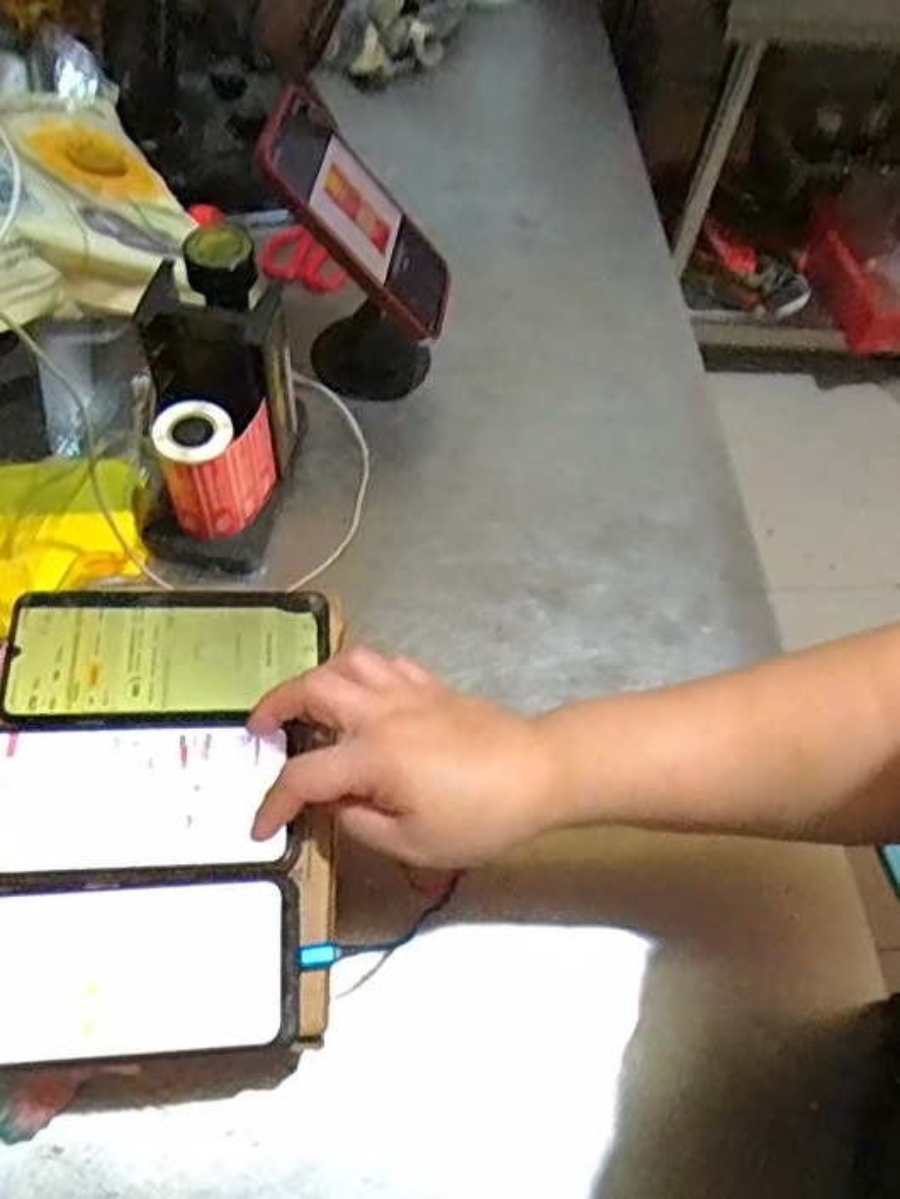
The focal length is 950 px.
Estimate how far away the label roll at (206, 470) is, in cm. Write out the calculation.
Edge pixels: (206, 400), (206, 540)
Physical span ~ 9.1 cm
Apparent span = 540 - 400 = 140 px
Distance from the camera = focal length * physical span / apparent span = 950 * 9.1 / 140 = 61.8 cm
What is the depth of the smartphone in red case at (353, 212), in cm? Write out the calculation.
Edge pixels: (273, 112), (441, 331)
Physical span ~ 18.9 cm
Apparent span = sqrt((441 - 273)**2 + (331 - 112)**2) = 276 px
Distance from the camera = focal length * physical span / apparent span = 950 * 18.9 / 276 = 65.1 cm
